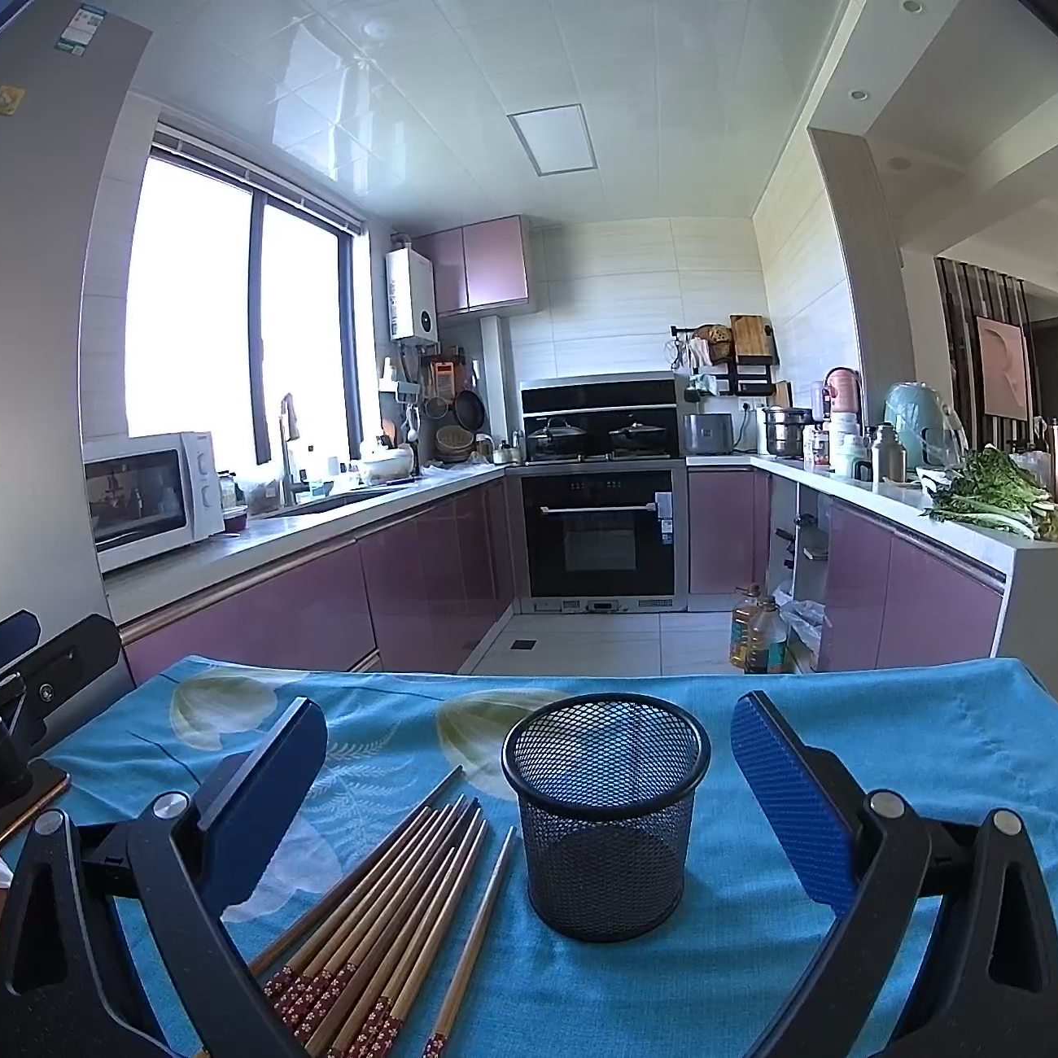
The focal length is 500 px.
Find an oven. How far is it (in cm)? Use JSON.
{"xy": [601, 526], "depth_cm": 243.0}
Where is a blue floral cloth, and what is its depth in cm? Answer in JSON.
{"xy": [714, 968], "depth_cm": 15.4}
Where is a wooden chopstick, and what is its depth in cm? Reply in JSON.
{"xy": [456, 990], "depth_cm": 15.7}
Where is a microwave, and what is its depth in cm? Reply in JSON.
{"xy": [154, 490], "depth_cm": 78.0}
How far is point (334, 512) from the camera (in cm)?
121.8
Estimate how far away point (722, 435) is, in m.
2.288
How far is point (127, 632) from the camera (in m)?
0.549
